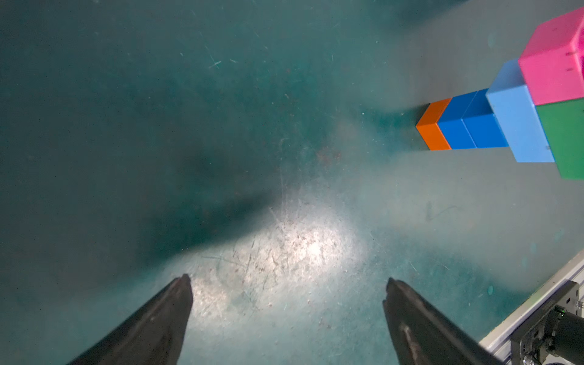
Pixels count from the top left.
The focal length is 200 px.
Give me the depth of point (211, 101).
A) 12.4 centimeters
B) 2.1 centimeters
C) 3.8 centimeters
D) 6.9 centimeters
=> A) 12.4 centimeters
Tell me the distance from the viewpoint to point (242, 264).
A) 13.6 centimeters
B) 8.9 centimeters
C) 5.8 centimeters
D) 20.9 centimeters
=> A) 13.6 centimeters
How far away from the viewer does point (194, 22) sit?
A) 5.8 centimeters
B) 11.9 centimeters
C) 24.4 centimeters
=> B) 11.9 centimeters
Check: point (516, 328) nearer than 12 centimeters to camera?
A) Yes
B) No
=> B) No
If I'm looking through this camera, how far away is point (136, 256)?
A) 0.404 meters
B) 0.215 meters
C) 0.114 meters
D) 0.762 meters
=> C) 0.114 meters
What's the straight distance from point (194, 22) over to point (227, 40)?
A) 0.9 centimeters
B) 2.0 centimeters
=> B) 2.0 centimeters
